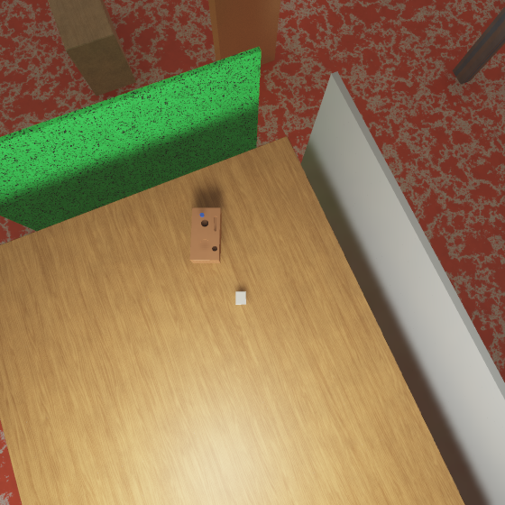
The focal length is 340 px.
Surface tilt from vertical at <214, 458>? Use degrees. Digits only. 90
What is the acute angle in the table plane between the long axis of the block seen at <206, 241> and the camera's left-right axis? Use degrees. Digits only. 89
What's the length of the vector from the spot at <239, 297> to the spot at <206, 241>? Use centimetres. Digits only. 20.5
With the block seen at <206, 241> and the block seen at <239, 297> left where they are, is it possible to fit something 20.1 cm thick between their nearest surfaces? No.
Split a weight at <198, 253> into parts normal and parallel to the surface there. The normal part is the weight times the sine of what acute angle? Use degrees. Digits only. 90
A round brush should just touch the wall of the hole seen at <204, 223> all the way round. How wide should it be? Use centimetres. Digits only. 2.4
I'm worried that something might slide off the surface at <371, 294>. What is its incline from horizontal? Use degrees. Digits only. 90
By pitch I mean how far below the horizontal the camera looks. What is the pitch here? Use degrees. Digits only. 78
